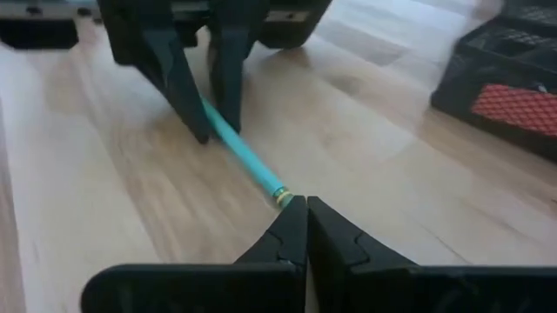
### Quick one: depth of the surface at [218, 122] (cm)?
About 14.2 cm.

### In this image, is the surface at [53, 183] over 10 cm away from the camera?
yep

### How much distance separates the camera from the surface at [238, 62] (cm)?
Depth: 14.7 cm.

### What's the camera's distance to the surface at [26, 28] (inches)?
It's roughly 5.8 in from the lens.

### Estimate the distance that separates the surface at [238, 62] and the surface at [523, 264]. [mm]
They're about 148 mm apart.

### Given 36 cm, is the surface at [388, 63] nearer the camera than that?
yep

